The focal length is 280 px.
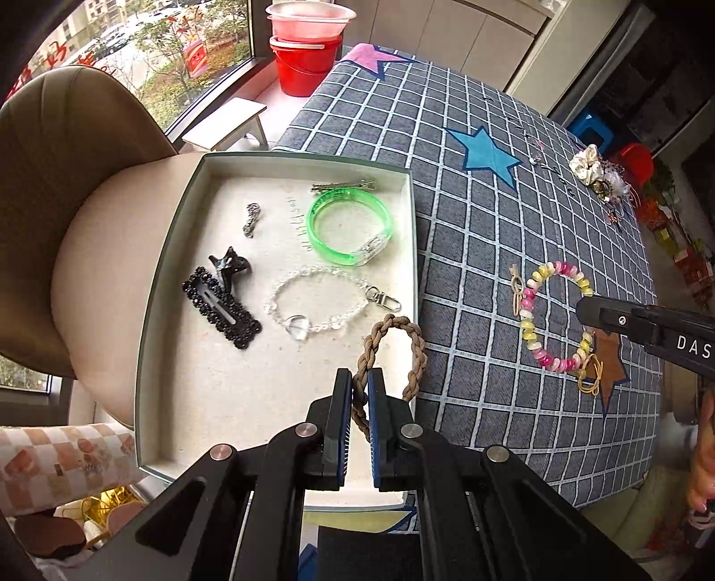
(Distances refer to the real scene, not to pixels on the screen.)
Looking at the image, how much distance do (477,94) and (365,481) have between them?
626 mm

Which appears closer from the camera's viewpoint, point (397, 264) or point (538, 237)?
point (397, 264)

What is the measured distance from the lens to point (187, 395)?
0.19m

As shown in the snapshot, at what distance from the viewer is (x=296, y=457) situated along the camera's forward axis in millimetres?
63

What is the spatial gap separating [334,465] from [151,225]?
0.47m

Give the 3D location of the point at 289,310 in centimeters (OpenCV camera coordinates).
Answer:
(-5.8, 0.4, 21.8)

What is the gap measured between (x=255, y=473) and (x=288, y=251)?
0.20 m

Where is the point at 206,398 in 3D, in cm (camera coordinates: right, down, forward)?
(-12.5, 7.5, 19.0)

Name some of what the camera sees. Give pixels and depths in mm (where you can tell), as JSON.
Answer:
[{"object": "open box", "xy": [172, 250], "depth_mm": 196}, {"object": "brown braided bracelet", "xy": [418, 352]}, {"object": "green bangle", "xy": [351, 226]}, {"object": "small silver charm", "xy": [251, 219], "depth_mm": 232}, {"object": "silver hairpin", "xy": [342, 186], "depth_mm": 251}, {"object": "clear chain bracelet", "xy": [313, 304]}]

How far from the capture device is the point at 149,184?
14.34 inches

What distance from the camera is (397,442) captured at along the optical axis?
7.4 cm

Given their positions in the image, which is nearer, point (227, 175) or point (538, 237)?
point (227, 175)

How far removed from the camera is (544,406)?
9.25 inches

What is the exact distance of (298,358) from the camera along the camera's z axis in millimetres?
210

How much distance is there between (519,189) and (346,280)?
0.28 meters

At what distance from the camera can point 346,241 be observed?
9.59 inches

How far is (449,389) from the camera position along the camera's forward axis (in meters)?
0.23

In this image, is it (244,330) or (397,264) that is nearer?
(244,330)
